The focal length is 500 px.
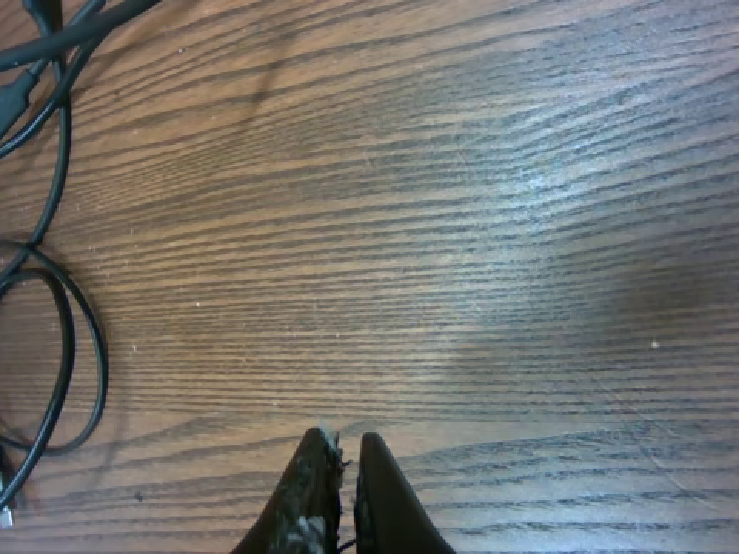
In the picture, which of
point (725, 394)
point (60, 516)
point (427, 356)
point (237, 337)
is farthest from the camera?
point (60, 516)

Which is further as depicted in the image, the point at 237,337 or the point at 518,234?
the point at 237,337

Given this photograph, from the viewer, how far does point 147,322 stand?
0.689 feet

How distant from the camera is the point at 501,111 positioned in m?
0.147

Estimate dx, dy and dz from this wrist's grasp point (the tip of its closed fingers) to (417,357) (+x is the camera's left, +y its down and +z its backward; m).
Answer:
(-0.019, -0.008, -0.069)

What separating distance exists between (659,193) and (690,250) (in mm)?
17

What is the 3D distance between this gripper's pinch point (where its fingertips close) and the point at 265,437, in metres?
0.106

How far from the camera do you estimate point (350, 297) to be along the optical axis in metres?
0.171

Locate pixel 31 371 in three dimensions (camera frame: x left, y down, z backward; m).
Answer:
(0.170, 0.048, -0.245)

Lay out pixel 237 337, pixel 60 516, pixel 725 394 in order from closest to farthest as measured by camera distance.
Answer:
pixel 725 394 < pixel 237 337 < pixel 60 516

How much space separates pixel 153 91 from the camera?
0.198 meters

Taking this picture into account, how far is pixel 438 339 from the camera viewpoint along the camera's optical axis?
160mm

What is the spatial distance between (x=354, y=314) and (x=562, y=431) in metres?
0.074

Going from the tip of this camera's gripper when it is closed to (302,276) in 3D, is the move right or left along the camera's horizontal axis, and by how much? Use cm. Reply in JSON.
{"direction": "left", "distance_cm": 2.1}

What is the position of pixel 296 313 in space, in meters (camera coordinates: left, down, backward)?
(0.026, 0.013, -0.180)

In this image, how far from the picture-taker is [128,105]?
0.203 metres

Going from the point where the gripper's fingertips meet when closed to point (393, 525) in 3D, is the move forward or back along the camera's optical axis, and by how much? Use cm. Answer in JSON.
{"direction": "back", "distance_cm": 3.4}

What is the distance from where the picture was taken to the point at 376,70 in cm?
16.0

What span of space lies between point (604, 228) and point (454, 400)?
0.068 meters

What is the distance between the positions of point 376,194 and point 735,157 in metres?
0.097

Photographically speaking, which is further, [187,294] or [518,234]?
[187,294]

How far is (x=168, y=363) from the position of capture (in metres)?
0.207

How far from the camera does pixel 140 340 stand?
21.2 centimetres

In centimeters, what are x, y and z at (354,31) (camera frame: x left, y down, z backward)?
(0.5, -8.0, -16.2)

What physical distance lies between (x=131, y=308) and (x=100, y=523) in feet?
0.361

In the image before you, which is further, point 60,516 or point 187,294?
point 60,516

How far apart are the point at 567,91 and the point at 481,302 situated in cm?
6.4
